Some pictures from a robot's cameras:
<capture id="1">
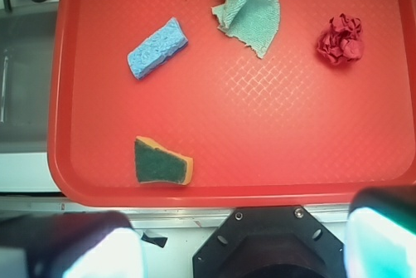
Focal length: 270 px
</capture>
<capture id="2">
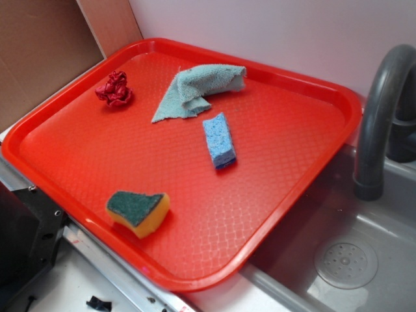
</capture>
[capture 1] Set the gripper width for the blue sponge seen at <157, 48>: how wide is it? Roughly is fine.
Approx. 0.03 metres

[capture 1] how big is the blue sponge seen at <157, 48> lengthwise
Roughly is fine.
Approx. 0.07 metres

